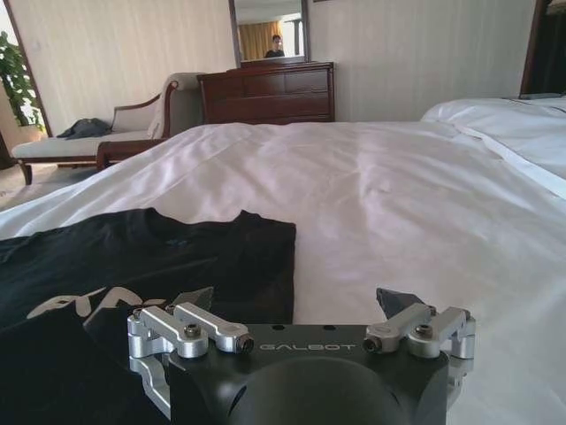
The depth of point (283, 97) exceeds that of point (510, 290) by 2.6m.
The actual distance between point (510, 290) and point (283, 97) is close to 2.8m.
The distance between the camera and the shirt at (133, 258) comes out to 0.5m.
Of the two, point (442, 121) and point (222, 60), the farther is point (222, 60).
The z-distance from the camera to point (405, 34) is 3.0m.
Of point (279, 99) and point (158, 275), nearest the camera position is point (158, 275).
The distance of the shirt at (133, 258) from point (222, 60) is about 3.3m.
